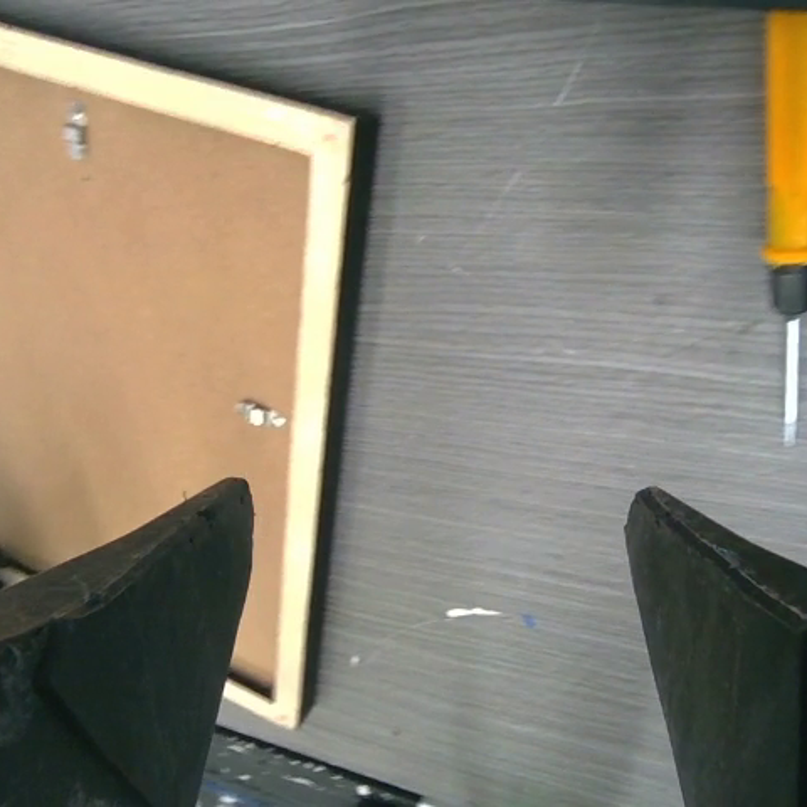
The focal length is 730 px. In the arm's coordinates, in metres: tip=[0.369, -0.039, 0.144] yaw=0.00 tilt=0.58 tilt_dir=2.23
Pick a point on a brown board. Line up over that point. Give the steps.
Brown board: at (34, 303)
Spot straight below the gripper: (581, 319)
Offset right in the picture ≈ -0.271 m
Offset up in the picture ≈ -0.021 m, after correcting for the viewing angle (in raw pixels, the point is above the landing spot)
Picture right, in the arm's axes = (cos(yaw), sin(yaw)) = (cos(0.00), sin(0.00)) = (1.000, 0.000)
Picture up, in the arm's axes = (-sin(yaw), cos(yaw)) = (0.000, 1.000)
Move = offset right × picture right + offset up × picture up = -0.271 × (1.000, 0.000) + (-0.021) × (0.000, 1.000) = (-0.271, -0.021) m
Target = tip + move = (0.369, -0.039) + (-0.271, -0.021) = (0.098, -0.060) m
Distance to move = √((-0.271)² + (-0.021)²) = 0.272 m
Lined up before moving (within 0.02 m)? 0.272 ≥ 0.02, so no
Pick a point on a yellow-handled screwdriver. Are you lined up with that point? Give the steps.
Yellow-handled screwdriver: at (806, 142)
Spot straight below the gripper: (581, 319)
Offset right in the picture ≈ 0.062 m
Offset up in the picture ≈ 0.063 m
Picture right, in the arm's axes = (cos(yaw), sin(yaw)) = (cos(0.00), sin(0.00)) = (1.000, 0.000)
Picture up, in the arm's axes = (-sin(yaw), cos(yaw)) = (0.000, 1.000)
Move = offset right × picture right + offset up × picture up = 0.062 × (1.000, 0.000) + 0.063 × (0.000, 1.000) = (0.062, 0.063) m
Target = tip + move = (0.369, -0.039) + (0.062, 0.063) = (0.431, 0.024) m
Distance to move = √(0.062² + 0.063²) = 0.088 m
Lined up (within 0.02 m)? 0.088 ≥ 0.02, so no
